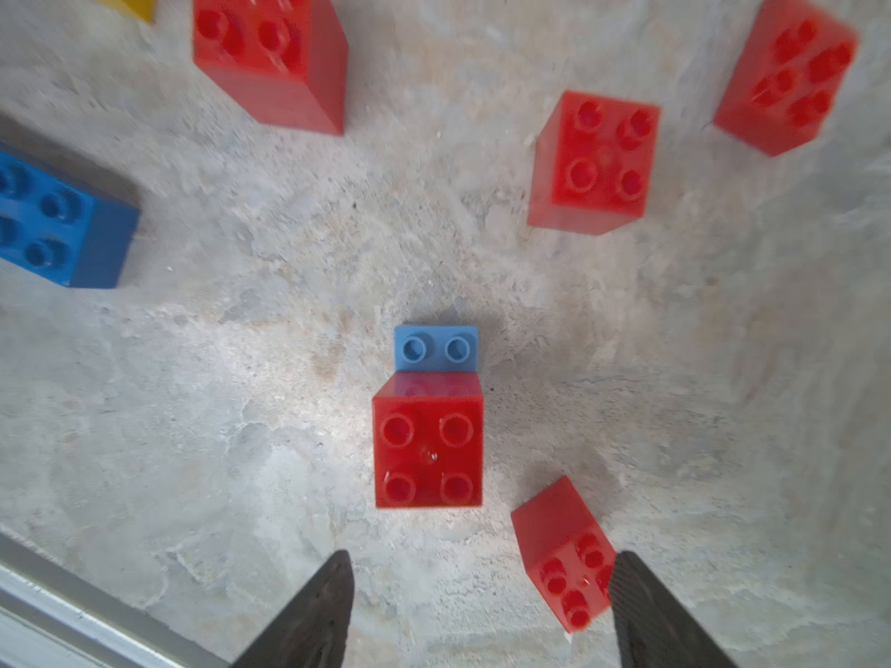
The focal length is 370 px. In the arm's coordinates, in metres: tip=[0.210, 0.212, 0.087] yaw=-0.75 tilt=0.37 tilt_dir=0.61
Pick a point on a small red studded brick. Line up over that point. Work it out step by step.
Small red studded brick: pixel (427, 452)
Where the gripper would land: (472, 453)
Offset right in the picture ~ -0.015 m
Offset up in the picture ~ 0.022 m
Picture right, in the arm's axes = (cos(yaw), sin(yaw)) = (cos(-0.75), sin(-0.75)) = (0.732, -0.682)
Picture up, in the arm's axes = (-sin(yaw), cos(yaw)) = (0.682, 0.732)
Move = offset right * picture right + offset up * picture up = -0.015 * (0.732, -0.682) + 0.022 * (0.682, 0.732) = (0.004, 0.026) m
New position = tip + move = (0.210, 0.212) + (0.004, 0.026) = (0.214, 0.238) m
Length of the move = sqrt(0.004**2 + 0.026**2) = 0.026 m
Lined up already (within 0.02 m)? 0.026 >= 0.02, so no
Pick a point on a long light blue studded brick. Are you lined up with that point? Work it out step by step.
Long light blue studded brick: pixel (436, 348)
Where the gripper would land: (472, 453)
Offset right in the picture ~ -0.015 m
Offset up in the picture ~ 0.047 m
Picture right, in the arm's axes = (cos(yaw), sin(yaw)) = (cos(-0.75), sin(-0.75)) = (0.732, -0.682)
Picture up, in the arm's axes = (-sin(yaw), cos(yaw)) = (0.682, 0.732)
Move = offset right * picture right + offset up * picture up = -0.015 * (0.732, -0.682) + 0.047 * (0.682, 0.732) = (0.021, 0.045) m
New position = tip + move = (0.210, 0.212) + (0.021, 0.045) = (0.231, 0.257) m
Length of the move = sqrt(0.021**2 + 0.045**2) = 0.050 m
Lined up (within 0.02 m)? 0.050 >= 0.02, so no
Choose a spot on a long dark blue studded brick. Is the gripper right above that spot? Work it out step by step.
Long dark blue studded brick: pixel (40, 213)
Where the gripper would land: (472, 453)
Offset right in the picture ~ -0.143 m
Offset up in the picture ~ 0.089 m
Picture right, in the arm's axes = (cos(yaw), sin(yaw)) = (cos(-0.75), sin(-0.75)) = (0.732, -0.682)
Picture up, in the arm's axes = (-sin(yaw), cos(yaw)) = (0.682, 0.732)
Move = offset right * picture right + offset up * picture up = -0.143 * (0.732, -0.682) + 0.089 * (0.682, 0.732) = (-0.044, 0.163) m
New position = tip + move = (0.210, 0.212) + (-0.044, 0.163) = (0.166, 0.375) m
Length of the move = sqrt((-0.044)**2 + 0.163**2) = 0.169 m
Lined up (within 0.02 m)? 0.169 >= 0.02, so no
